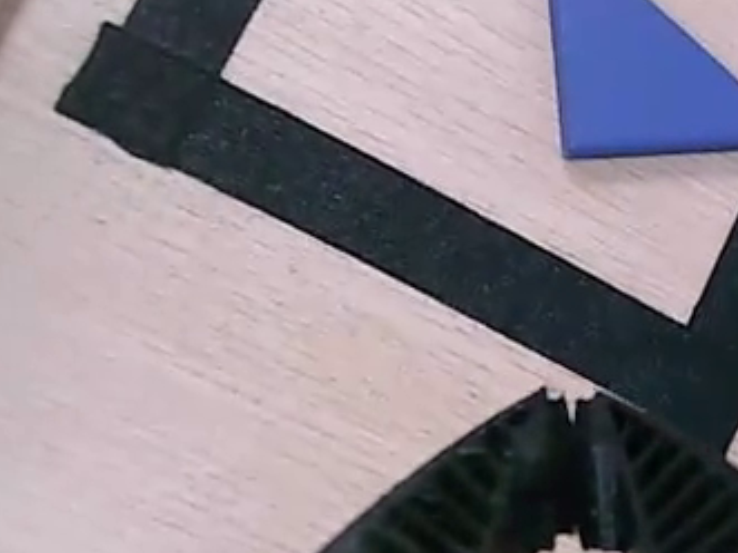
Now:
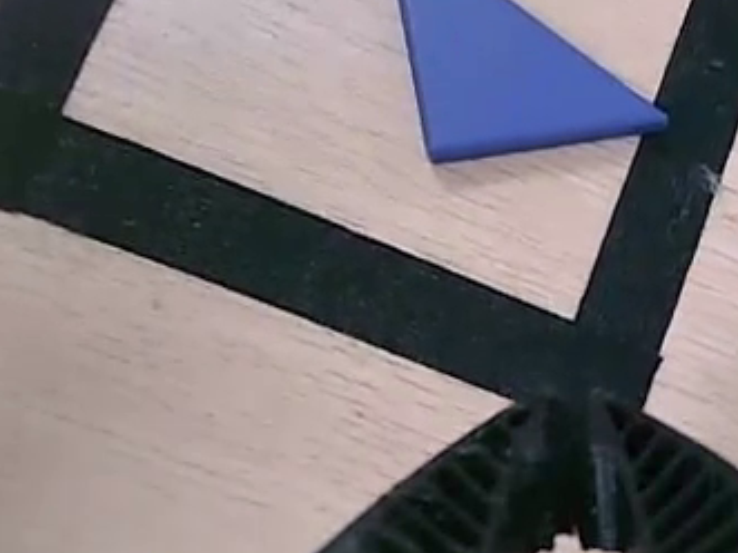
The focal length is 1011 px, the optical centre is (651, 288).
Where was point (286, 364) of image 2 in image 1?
[409, 340]
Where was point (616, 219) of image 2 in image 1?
[736, 230]
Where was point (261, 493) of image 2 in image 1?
[375, 463]
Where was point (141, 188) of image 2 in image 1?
[289, 157]
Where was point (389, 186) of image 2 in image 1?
[521, 177]
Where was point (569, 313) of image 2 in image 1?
[683, 317]
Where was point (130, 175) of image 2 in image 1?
[279, 143]
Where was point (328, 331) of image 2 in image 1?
[452, 311]
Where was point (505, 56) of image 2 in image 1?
[646, 62]
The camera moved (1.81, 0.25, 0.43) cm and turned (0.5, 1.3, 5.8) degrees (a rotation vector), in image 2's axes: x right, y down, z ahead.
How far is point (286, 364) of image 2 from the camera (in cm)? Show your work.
In image 1: (409, 340)
Lens distortion: small
Corrected for the turn = (409, 340) rotated by (-0.5, -1.3, -5.8) degrees = (391, 375)
Disparity in x = 391 - 286 = 105 px
Pixels from centre = 391 - 651 = -260 px
Depth = (focal length × move right - pixels from centre × move ahead) / disparity = (1011 × 1.81 - (-260) × 0.43) / 105 = (1829.91 - (-111.8)) / 105 = 1941.71 / 105 = 18.5 cm
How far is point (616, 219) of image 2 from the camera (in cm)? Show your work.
In image 1: (736, 230)
Lens distortion: small
Corrected for the turn = (736, 230) rotated by (-0.5, -1.3, -5.8) degrees = (707, 232)
Disparity in x = 707 - 616 = 91 px
Pixels from centre = 707 - 651 = 56 px
Depth = (focal length × move right - pixels from centre × move ahead) / disparity = (1011 × 1.81 - 56 × 0.43) / 91 = (1829.91 - 24.08) / 91 = 1805.83 / 91 = 19.8 cm
